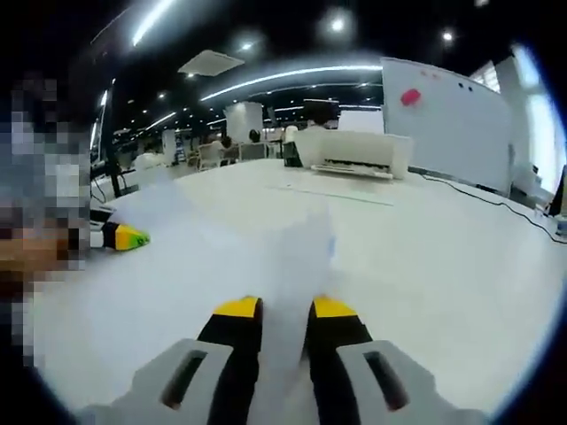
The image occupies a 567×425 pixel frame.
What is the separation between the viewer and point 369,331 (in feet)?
0.301

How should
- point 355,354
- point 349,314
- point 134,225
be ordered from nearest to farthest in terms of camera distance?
point 355,354 → point 349,314 → point 134,225

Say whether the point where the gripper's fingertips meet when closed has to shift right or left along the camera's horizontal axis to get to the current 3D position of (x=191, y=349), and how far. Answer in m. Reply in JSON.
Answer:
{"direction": "left", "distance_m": 0.047}

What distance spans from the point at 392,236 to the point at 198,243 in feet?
0.762

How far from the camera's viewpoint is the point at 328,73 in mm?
3264

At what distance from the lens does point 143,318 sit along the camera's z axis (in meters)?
0.093

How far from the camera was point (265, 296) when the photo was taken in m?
0.124

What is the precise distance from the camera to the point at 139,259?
0.525 feet

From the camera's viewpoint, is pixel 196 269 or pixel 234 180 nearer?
pixel 196 269

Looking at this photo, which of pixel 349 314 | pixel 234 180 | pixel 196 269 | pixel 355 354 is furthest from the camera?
pixel 234 180

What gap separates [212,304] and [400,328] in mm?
132

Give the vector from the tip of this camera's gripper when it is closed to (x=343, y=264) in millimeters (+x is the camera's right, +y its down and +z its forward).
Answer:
(43, -10, 33)

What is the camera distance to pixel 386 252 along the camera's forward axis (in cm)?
17.2

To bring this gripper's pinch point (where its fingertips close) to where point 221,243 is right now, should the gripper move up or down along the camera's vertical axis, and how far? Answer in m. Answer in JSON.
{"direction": "up", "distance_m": 0.024}

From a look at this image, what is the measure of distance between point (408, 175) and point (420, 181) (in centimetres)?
9.3

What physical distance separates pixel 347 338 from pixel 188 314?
0.105 meters

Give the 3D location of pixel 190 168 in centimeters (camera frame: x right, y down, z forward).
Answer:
(-207.9, -103.9, 370.2)

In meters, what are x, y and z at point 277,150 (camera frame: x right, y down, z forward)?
(-0.125, -1.244, 3.412)

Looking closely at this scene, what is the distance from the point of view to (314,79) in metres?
3.676

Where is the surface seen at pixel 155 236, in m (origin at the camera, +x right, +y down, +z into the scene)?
(-0.177, 0.030, 0.211)

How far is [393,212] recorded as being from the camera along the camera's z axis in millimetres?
271

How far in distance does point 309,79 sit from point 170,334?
5.030 meters

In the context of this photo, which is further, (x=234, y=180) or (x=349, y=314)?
(x=234, y=180)

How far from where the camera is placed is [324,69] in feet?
9.666

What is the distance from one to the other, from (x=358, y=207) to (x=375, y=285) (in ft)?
0.616

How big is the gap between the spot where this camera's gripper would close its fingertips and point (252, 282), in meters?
0.039

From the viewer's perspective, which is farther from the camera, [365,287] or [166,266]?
[166,266]
